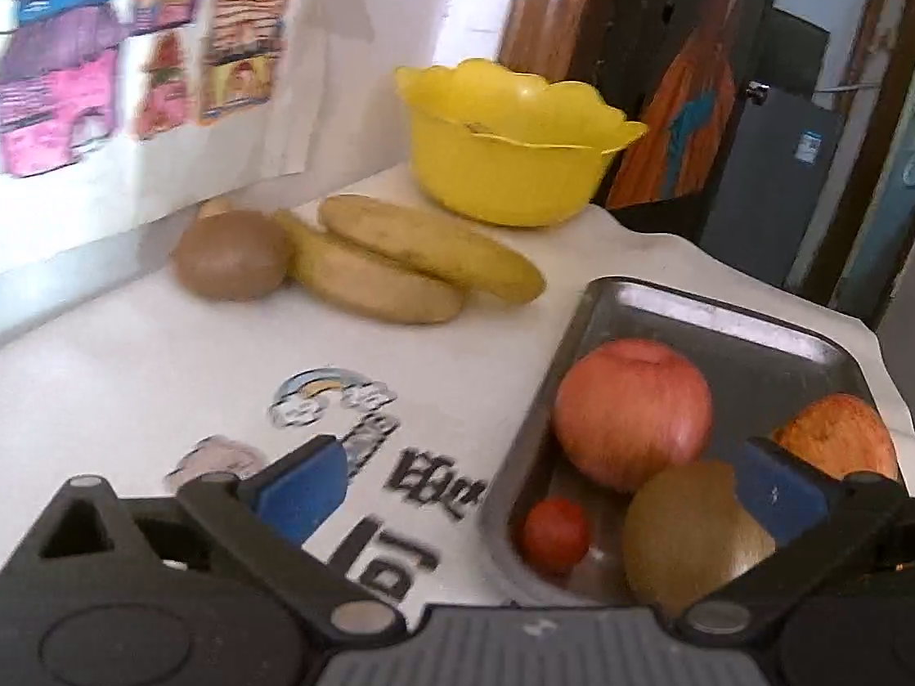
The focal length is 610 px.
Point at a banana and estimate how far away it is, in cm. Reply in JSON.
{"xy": [424, 241], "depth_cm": 32.0}
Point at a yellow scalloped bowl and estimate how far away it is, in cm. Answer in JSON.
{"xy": [502, 145], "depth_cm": 43.5}
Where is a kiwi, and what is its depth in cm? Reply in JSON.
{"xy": [234, 256], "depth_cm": 28.3}
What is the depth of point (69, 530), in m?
0.068
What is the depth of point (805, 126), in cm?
178.4
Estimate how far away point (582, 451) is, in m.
0.239
